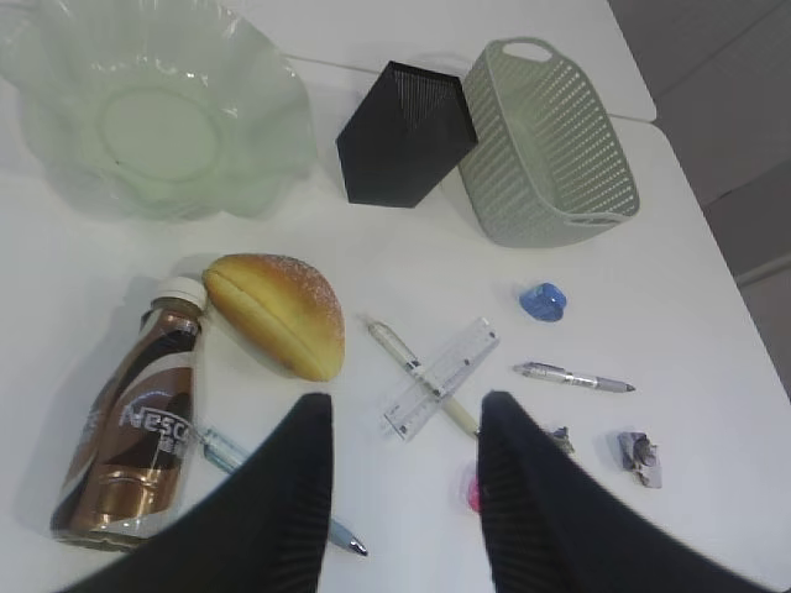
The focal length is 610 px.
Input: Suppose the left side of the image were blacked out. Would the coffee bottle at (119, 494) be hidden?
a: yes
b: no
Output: a
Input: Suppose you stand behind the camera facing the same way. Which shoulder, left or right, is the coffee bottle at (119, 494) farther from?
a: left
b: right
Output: b
